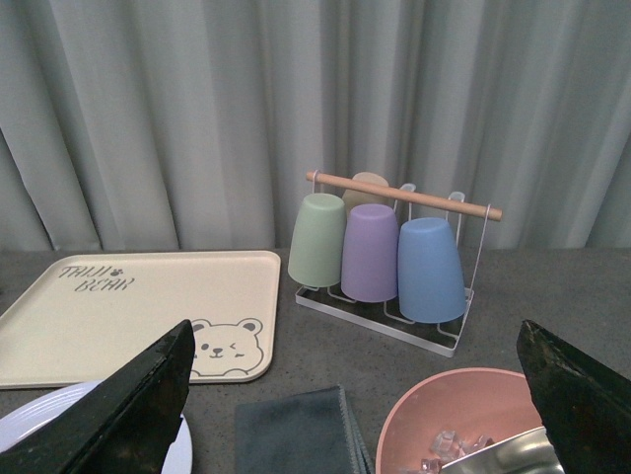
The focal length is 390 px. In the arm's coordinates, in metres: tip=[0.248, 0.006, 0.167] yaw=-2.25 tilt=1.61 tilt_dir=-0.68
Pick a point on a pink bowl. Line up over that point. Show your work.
Pink bowl: pixel (434, 426)
Spot straight below the gripper: below the picture
Error right in the picture ≈ 0.088 m
Error up in the picture ≈ 0.153 m
Picture right, in the arm's axes = (cos(yaw), sin(yaw)) = (cos(-2.25), sin(-2.25)) = (-0.628, -0.778)
Picture up, in the arm's axes = (-sin(yaw), cos(yaw)) = (0.778, -0.628)
Move = error right × picture right + error up × picture up = 0.088 × (-0.628, -0.778) + 0.153 × (0.778, -0.628) = (0.064, -0.165) m
New position = tip + move = (0.248, 0.006) + (0.064, -0.165) = (0.312, -0.159) m
Distance to move = √(0.064² + (-0.165)²) = 0.177 m
Already lined up (within 0.02 m)? 0.177 ≥ 0.02, so no
